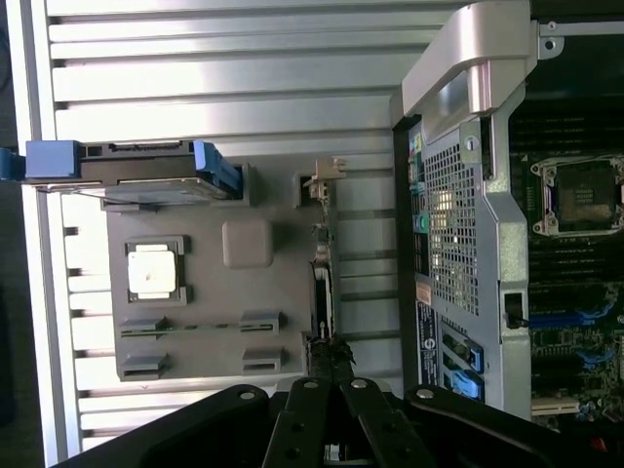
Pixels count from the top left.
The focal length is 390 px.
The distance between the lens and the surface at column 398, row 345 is 38 centimetres.
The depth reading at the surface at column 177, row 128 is 37 centimetres.
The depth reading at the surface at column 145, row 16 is 36 centimetres.
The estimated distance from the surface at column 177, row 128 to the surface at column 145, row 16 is 11 centimetres.
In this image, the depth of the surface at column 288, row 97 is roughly 37 centimetres.
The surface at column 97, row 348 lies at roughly 37 centimetres from the camera.
